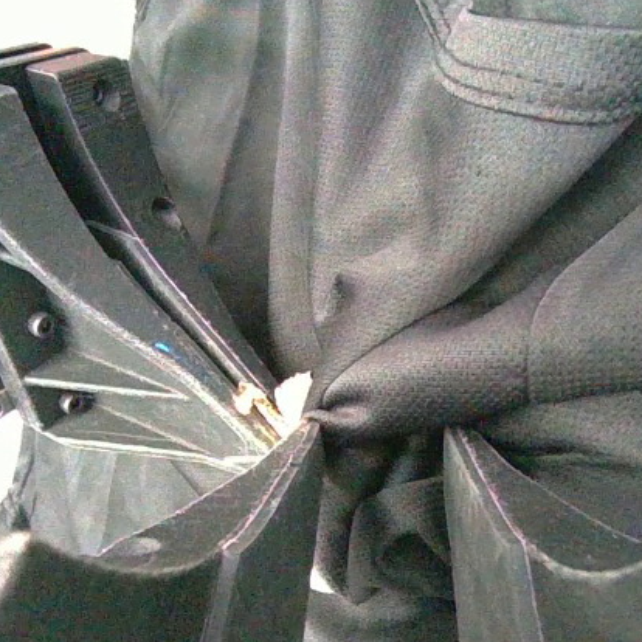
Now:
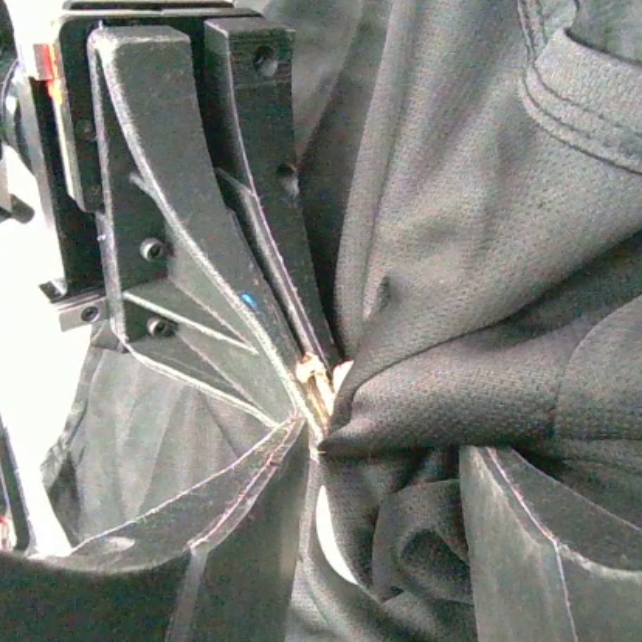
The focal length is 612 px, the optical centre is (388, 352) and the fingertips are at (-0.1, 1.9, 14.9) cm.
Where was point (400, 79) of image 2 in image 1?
[310, 87]
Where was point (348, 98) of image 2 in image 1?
[257, 118]
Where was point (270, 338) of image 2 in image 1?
[198, 379]
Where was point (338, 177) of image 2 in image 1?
[255, 199]
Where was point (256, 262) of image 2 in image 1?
[159, 307]
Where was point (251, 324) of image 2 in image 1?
[174, 371]
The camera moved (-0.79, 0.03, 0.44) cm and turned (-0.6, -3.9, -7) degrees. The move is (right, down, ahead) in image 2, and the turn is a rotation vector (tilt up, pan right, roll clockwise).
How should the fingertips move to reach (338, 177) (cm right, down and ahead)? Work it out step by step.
Match in image 1: (255, 199)
Lens distortion: small
With the camera's turn undone = (255, 199) rotated by (0.6, 3.9, 7) degrees = (317, 182)
Disparity in x = 317 - 338 = -21 px
Pixels from centre = 317 - 388 = -71 px
Depth = (focal length · move right - pixels from centre · move ahead) / disparity = (612 · (-0.79) - (-71) · 0.44) / (-21) = (-483.48 - (-31.24)) / (-21) = -452.24 / (-21) = 21.5 cm
Right of the camera = (x - centre x) · depth / focal length = (338 - 388) · 21.5 / 612 = -1.8 cm
Down from the camera = (y - centre y) · depth / focal length = (177 - 352) · 21.5 / 612 = -6.1 cm
From the fingertips = (right, down, depth) - fingertips = (-1.8, -6.1, 21.5) - (-0.1, 1.9, 14.9) = (-1.7, -8.0, 6.6) cm
If I closed now, would that point be between the fingertips? no
